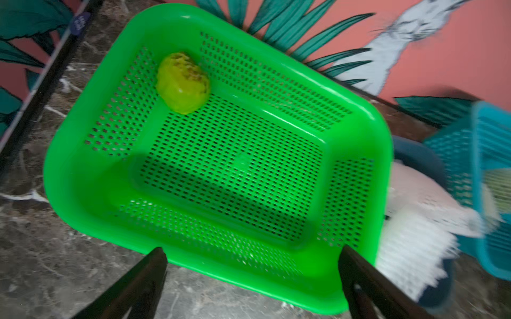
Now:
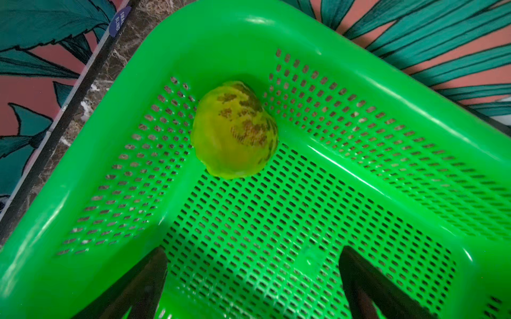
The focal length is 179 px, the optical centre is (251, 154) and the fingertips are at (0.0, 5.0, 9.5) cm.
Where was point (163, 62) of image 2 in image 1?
[138, 36]
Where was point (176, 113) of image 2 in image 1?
[146, 70]
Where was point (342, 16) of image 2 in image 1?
[242, 20]
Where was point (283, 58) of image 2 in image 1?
[205, 36]
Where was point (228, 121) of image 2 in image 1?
[179, 68]
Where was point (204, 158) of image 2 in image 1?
[168, 93]
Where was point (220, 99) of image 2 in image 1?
[173, 58]
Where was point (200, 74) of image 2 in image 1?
[158, 47]
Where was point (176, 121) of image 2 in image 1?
[146, 76]
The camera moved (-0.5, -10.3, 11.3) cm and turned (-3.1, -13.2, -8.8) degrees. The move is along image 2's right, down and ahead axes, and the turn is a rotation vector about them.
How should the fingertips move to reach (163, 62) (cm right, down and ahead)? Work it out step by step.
Match in image 1: (138, 36)
Lens distortion: small
With the camera's turn undone = (138, 36) rotated by (3.1, 13.2, 8.8) degrees = (204, 22)
Parallax in x = 204 - 163 = 41 px
Pixels from centre = 204 - 251 = -47 px
Depth = (focal length · move right - pixels from centre · move ahead) / parallax = (179 · (-0.5) - (-47) · 11.3) / 41 = (-89.5 - (-531.1)) / 41 = 441.6 / 41 = 10.8 cm
Right of the camera ≈ -5.3 cm
Down from the camera ≈ -5.2 cm
Offset = (right, down, depth) - fingertips = (-5.3, -5.2, 10.8) - (0.0, 5.0, 9.5) = (-5.3, -10.2, 1.3) cm
Would the fingertips close on that exact spot? no
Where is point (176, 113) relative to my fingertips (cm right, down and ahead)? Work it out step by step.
Match in image 1: (146, 70)
Lens distortion: small, but non-square pixels can throw off triangulation
Depth by eye ≈ 14.1 cm
Right of the camera ≈ -5.8 cm
Down from the camera ≈ -3.0 cm
Offset = (right, down, depth) - fingertips = (-5.8, -3.0, 14.1) - (0.0, 5.0, 9.5) = (-5.8, -8.0, 4.6) cm
Would the fingertips close on that exact spot? no
